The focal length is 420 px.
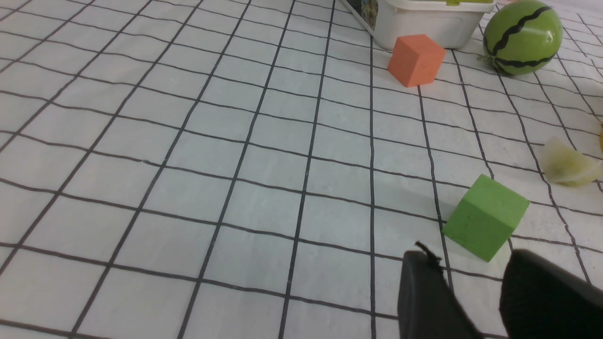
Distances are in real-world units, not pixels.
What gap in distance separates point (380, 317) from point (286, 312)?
5.2 centimetres

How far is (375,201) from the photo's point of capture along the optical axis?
30.0 centimetres

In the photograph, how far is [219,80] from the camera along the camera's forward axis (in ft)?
1.24

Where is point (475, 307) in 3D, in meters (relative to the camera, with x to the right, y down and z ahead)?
(0.100, 0.078, 0.252)

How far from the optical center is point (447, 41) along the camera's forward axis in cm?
48.7

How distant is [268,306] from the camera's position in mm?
227

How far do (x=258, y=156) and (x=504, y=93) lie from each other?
0.30 metres

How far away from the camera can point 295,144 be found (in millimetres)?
330

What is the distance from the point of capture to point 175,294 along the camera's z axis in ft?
0.73

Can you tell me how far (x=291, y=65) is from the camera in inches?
16.50

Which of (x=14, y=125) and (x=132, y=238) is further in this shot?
(x=14, y=125)

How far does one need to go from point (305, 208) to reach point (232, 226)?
5.1 centimetres

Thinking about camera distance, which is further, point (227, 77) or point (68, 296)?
point (227, 77)

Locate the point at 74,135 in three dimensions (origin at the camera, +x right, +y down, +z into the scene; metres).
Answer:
(-0.158, -0.027, 0.293)

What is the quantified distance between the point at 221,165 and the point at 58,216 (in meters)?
0.10

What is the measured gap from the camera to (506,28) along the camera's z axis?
44.5cm

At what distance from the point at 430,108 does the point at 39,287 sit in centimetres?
34.0

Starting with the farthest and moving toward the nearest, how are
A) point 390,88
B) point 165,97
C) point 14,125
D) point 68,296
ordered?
1. point 390,88
2. point 165,97
3. point 14,125
4. point 68,296

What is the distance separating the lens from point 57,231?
9.32 inches

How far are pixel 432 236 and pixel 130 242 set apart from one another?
189mm

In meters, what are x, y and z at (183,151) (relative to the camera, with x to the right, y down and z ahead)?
(-0.086, -0.016, 0.301)

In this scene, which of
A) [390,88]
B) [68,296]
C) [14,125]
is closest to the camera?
[68,296]

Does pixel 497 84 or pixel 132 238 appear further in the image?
pixel 497 84
